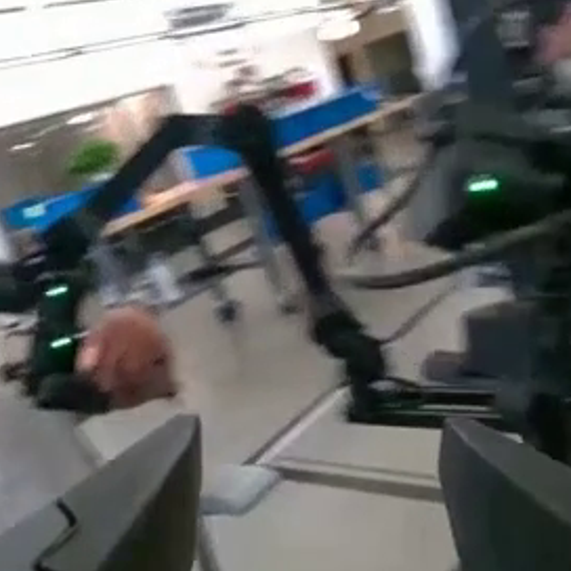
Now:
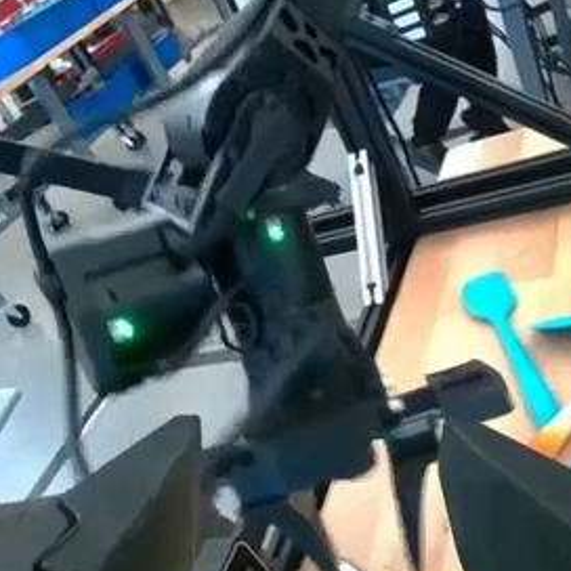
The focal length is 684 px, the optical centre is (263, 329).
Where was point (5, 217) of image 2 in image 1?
[182, 294]
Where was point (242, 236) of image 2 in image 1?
moved
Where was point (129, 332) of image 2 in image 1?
moved
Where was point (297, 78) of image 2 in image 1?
moved
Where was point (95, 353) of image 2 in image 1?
moved
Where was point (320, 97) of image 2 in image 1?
moved
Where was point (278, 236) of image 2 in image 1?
moved
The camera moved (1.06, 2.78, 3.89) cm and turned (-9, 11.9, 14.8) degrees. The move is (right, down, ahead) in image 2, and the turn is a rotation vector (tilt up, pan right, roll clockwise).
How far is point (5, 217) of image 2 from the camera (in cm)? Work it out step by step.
In image 1: (182, 294)
Lens distortion: small
Without the rotation = (182, 294) rotated by (9, -11.9, -14.8) degrees = (9, 224)
Shift in y = 224 − 217 = 7 px, too small to triangulate
Depth ≈ 378.1 cm
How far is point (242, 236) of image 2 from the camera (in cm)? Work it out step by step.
In image 1: it moved, so can't triangulate
Depth ≈ 29.4 cm
